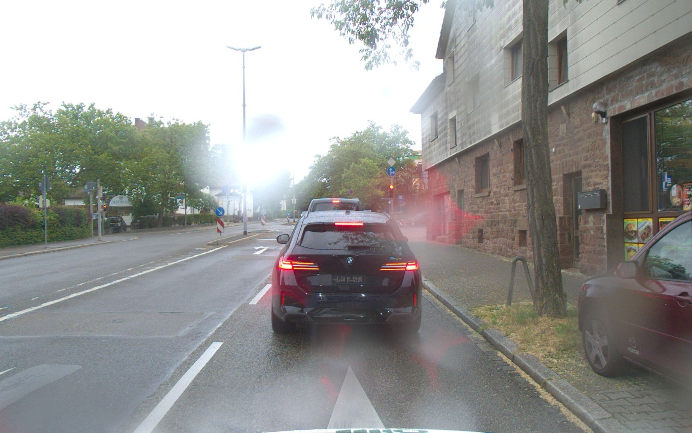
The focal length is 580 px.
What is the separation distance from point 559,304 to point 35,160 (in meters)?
53.3

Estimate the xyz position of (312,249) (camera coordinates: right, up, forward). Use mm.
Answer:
(-449, -398, 6637)

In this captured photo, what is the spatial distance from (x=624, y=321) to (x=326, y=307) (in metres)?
3.08

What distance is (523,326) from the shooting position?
701cm

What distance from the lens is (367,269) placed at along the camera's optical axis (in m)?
6.62

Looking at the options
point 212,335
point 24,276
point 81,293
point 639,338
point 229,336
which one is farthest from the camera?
point 24,276

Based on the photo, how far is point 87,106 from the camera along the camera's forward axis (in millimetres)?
58325

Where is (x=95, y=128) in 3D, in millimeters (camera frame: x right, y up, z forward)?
(-24450, 7700, 55578)

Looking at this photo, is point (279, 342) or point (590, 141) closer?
point (279, 342)

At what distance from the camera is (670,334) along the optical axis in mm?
4199

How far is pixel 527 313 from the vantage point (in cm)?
707

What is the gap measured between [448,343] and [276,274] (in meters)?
2.08

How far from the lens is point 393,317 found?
6618 millimetres

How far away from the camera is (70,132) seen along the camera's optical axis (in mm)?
55500

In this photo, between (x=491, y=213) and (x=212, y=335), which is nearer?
(x=212, y=335)

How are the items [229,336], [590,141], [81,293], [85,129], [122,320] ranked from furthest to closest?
1. [85,129]
2. [590,141]
3. [81,293]
4. [122,320]
5. [229,336]

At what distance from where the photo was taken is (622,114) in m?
11.0

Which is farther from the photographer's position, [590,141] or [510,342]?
[590,141]

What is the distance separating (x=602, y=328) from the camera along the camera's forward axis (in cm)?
522

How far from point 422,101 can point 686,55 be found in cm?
1823

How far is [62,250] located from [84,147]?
31.3 m

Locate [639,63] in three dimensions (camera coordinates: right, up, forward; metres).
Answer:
(5.03, 2.48, 10.16)

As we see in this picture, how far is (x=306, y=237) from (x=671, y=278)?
370 centimetres
